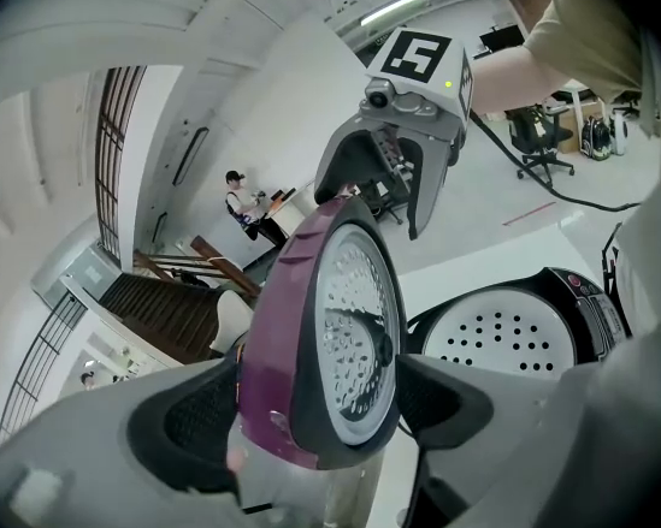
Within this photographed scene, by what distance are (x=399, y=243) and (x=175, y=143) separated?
128.80 inches

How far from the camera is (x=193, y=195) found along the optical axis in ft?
8.93

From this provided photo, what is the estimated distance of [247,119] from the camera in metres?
2.00

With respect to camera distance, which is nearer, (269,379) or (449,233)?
(269,379)

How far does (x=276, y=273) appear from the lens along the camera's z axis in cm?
11.1

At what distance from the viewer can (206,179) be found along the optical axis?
2563 mm

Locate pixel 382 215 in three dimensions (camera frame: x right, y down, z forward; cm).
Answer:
(71.4, -66.1, 243.2)

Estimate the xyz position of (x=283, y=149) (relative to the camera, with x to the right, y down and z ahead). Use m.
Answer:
(-0.640, -1.641, 2.294)

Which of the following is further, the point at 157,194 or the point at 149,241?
the point at 149,241

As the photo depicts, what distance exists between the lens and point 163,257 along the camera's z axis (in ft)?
8.41

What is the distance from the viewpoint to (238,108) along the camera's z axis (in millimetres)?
1891

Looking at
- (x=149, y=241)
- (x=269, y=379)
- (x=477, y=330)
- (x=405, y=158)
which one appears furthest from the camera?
(x=149, y=241)

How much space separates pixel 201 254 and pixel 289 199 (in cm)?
149.5

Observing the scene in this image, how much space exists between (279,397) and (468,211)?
7.265 feet

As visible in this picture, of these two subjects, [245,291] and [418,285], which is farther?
[245,291]

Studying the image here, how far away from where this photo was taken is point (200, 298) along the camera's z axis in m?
2.61

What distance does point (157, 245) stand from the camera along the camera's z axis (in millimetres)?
3275

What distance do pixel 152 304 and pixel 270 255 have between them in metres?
2.47

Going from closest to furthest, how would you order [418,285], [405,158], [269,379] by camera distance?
1. [269,379]
2. [405,158]
3. [418,285]

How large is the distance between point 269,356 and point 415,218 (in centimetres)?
14.1

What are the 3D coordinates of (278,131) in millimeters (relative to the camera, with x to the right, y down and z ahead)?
(-676, -1838, 2125)

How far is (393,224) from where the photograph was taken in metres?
2.26

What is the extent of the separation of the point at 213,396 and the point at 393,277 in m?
0.27
